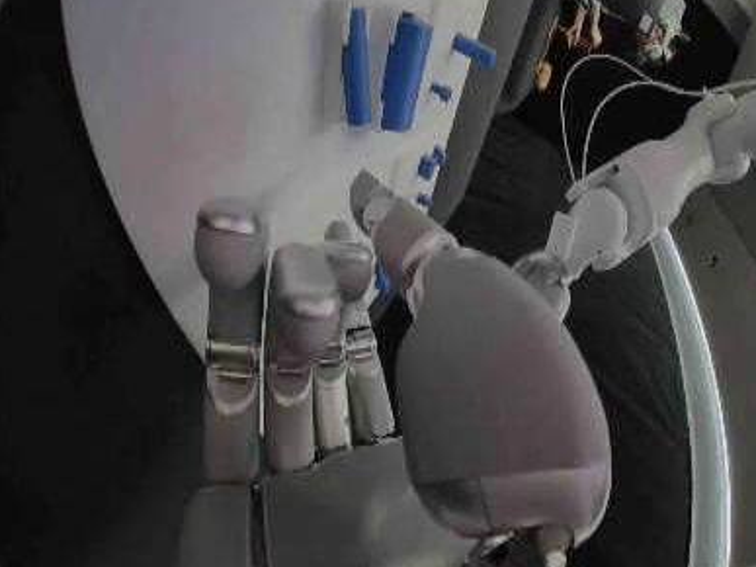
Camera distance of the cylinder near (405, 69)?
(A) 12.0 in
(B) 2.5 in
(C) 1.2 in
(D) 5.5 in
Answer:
(D) 5.5 in
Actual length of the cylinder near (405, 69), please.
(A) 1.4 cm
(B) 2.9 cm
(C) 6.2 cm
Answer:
(C) 6.2 cm
